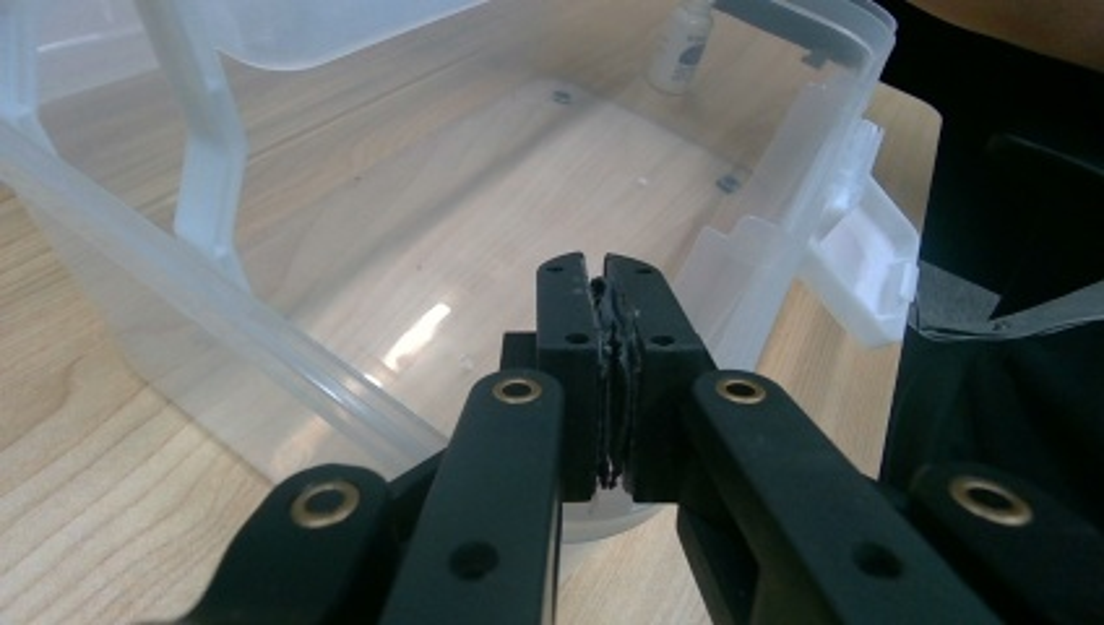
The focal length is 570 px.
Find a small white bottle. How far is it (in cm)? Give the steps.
Pixel: (688, 27)
Edge pixels: (661, 36), (702, 52)
Apparent size = √((702 - 661)² + (52 - 36)²) = 44 px
Actual size ≈ 3.0 cm
Distance = focal length · actual size / apparent size = 570 · 3.0 / 44 = 38.9 cm
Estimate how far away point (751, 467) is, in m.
0.06
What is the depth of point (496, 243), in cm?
26.4
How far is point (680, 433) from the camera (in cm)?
8.4
